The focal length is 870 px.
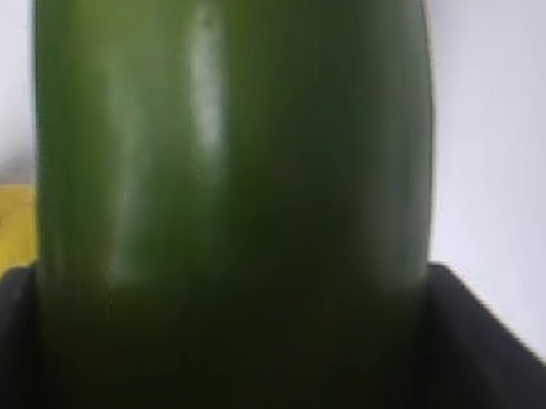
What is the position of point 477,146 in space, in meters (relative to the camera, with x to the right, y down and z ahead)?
(0.064, -0.018, 0.275)

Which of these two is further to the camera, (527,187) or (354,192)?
(527,187)

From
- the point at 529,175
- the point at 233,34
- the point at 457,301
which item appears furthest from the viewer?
the point at 529,175

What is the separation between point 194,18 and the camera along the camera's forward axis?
7.6 cm

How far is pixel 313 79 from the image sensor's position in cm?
7.9

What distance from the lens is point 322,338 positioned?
8.8cm

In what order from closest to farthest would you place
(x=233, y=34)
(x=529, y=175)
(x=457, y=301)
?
1. (x=233, y=34)
2. (x=457, y=301)
3. (x=529, y=175)

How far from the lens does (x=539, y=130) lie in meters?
0.272

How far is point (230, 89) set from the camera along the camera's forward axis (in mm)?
77

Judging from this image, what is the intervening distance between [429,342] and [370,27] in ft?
0.126

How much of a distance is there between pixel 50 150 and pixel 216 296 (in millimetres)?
23

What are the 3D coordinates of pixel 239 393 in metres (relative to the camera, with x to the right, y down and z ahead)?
(-0.003, 0.018, 0.087)

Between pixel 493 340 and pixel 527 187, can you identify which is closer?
pixel 493 340

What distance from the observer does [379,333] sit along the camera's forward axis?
9.3 cm

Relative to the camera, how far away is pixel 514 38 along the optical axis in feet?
0.888

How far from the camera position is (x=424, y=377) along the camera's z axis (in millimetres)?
104

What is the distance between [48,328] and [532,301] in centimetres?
20.8

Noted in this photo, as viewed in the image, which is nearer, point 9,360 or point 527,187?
point 9,360

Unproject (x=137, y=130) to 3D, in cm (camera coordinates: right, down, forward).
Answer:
(-1.3, -0.7, 8.0)

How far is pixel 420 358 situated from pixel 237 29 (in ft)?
0.156

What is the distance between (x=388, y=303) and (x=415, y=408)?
2.0 cm

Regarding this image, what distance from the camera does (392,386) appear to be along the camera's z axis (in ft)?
0.322

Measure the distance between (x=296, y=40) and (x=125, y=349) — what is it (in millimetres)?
35
